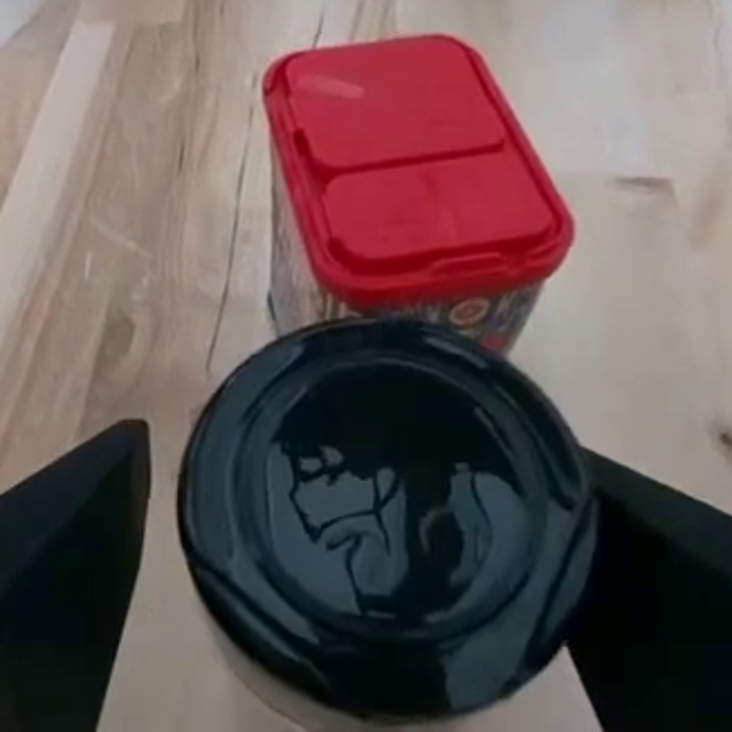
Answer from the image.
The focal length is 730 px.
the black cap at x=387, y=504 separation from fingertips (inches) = 1.4
